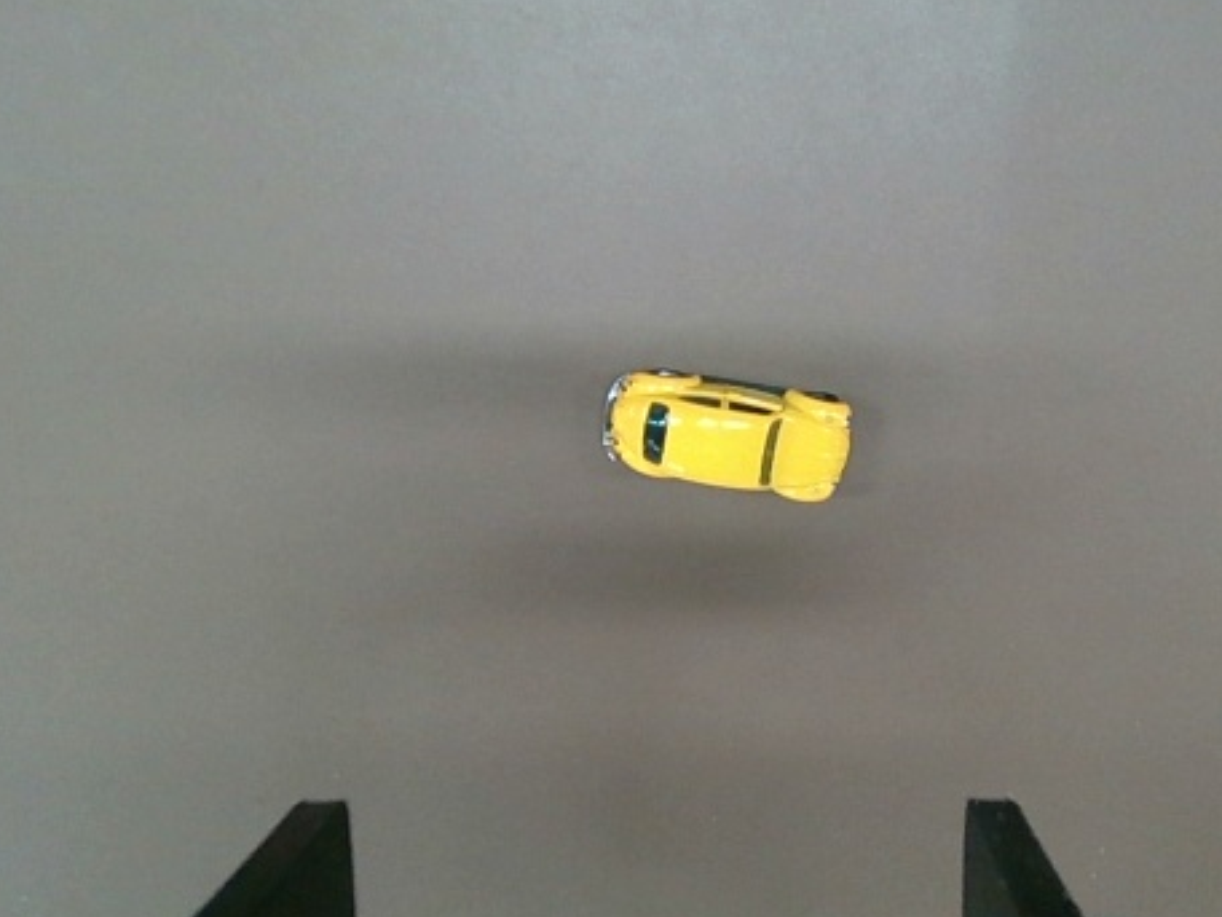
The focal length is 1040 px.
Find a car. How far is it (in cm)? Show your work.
Pixel: (724, 438)
Edge pixels: (607, 416), (848, 453)
Span in the image = sqrt((848 - 607)^2 + (453 - 416)^2) = 244 px
Actual span ≈ 10.7 cm
Depth = focal length * actual span / span in the image = 1040 * 10.7 / 244 = 45.6 cm
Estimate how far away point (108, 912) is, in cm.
52.5
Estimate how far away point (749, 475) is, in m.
0.447
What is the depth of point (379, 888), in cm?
52.7
